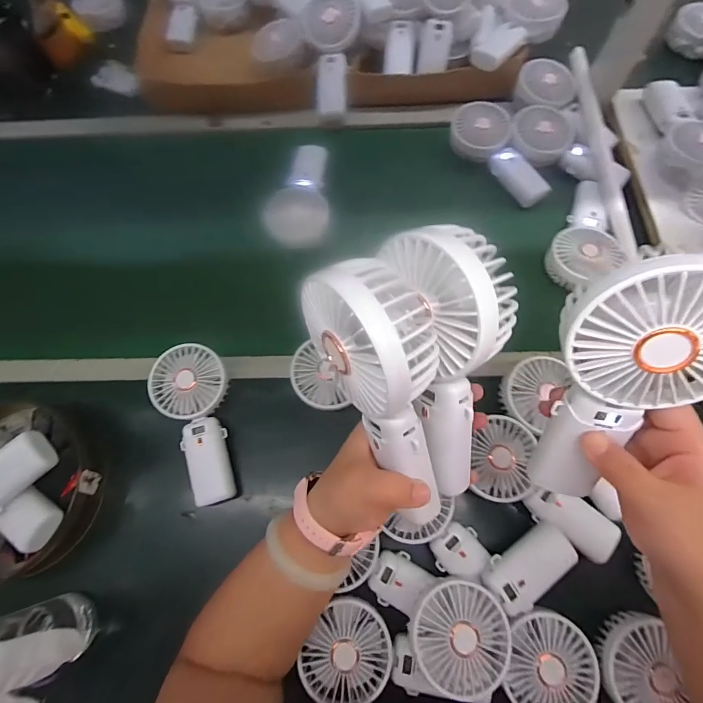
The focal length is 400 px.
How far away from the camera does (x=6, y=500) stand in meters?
0.400

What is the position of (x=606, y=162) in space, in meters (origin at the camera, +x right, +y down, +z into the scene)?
(0.356, -0.265, 0.568)

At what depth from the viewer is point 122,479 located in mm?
489

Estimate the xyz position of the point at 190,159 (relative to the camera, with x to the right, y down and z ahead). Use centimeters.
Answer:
(-36.3, -43.4, 90.4)

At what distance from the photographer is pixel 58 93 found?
2.427 feet

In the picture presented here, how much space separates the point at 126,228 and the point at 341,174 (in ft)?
1.452

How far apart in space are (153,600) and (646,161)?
85.0 centimetres

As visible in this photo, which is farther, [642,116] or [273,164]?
[273,164]

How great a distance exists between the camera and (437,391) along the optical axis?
0.854 ft

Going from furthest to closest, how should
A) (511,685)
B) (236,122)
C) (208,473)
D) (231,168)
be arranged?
(231,168) → (236,122) → (208,473) → (511,685)

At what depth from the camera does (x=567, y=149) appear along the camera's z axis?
599mm

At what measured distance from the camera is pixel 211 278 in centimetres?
96.5

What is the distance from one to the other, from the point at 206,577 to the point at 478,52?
0.801m

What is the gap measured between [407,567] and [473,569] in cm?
6.5

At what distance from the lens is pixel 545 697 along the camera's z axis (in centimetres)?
36.4

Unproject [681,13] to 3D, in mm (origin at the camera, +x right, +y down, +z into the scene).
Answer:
(539, -553, 661)

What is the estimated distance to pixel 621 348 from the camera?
0.710 feet

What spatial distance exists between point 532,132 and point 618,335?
20.49 inches

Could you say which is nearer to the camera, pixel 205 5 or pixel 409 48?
pixel 409 48

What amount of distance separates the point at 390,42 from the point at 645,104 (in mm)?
399

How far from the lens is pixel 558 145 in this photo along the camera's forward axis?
60.2cm

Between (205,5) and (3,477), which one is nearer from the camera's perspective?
(3,477)

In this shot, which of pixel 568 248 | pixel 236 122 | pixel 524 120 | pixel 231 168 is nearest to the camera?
pixel 568 248
